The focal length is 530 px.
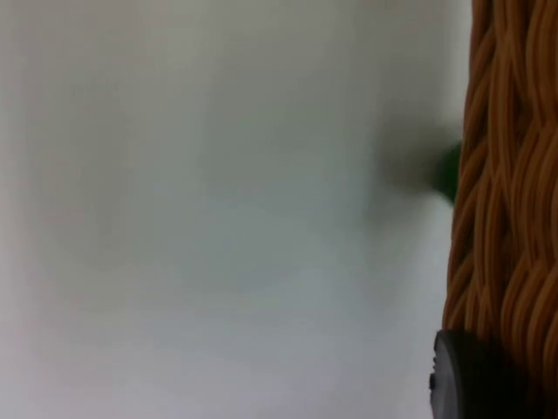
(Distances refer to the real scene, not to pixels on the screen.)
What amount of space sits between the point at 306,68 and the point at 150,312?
0.457 feet

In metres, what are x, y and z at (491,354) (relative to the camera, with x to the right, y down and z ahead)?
(0.049, 0.032, 0.126)

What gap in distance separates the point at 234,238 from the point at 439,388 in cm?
16.1

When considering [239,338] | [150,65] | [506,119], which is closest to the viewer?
[506,119]

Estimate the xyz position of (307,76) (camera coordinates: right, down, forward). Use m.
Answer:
(0.012, -0.070, 0.265)

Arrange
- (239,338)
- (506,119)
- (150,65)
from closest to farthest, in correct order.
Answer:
(506,119) → (150,65) → (239,338)

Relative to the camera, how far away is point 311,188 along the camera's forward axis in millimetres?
281

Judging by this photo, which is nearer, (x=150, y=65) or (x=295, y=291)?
(x=150, y=65)

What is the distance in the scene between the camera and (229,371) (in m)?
0.282

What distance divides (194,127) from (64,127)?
5.5cm

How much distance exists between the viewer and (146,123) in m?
0.230

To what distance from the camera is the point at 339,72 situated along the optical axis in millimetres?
273

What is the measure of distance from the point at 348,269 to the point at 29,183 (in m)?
0.171

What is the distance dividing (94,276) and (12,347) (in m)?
0.043

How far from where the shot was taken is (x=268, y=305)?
0.937 ft

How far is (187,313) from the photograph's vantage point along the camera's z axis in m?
0.262

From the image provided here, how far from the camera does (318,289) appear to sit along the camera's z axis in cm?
29.9

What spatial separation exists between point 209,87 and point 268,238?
81mm

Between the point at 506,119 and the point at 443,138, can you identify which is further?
the point at 443,138

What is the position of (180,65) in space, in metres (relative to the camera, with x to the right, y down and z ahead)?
(-0.044, -0.067, 0.232)

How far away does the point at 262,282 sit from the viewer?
0.919 ft

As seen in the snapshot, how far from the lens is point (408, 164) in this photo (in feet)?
1.013

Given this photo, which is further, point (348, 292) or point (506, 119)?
point (348, 292)
